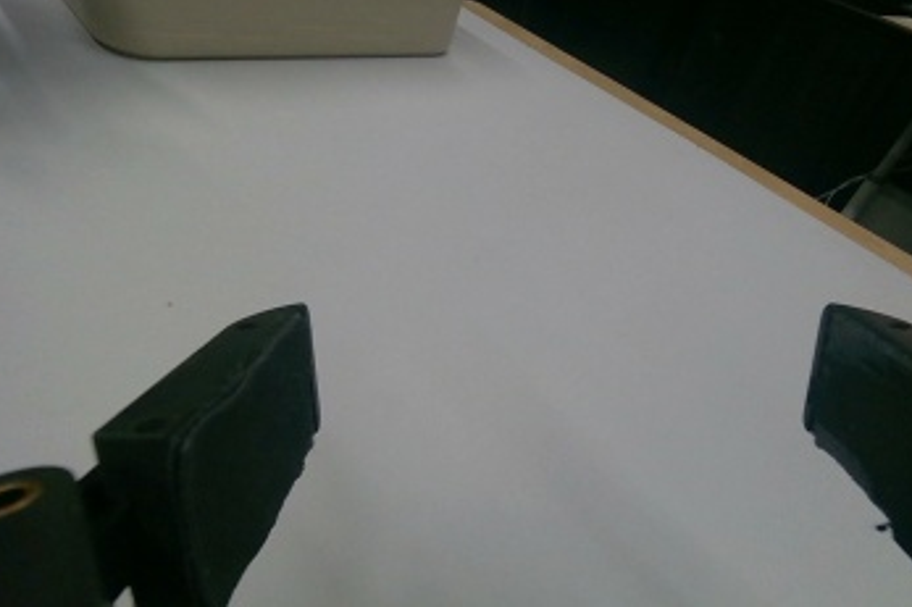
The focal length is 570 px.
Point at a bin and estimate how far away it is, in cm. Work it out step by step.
Position in the image: (261, 17)
Edges: (77, 18), (456, 18)
Span in pixels = 456 − 77 = 379 px
True span ≈ 23.9 cm
Depth = focal length × true span / span in pixels = 570 × 23.9 / 379 = 35.9 cm
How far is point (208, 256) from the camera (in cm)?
21.7
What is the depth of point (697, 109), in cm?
163.3
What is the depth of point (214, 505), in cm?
6.5
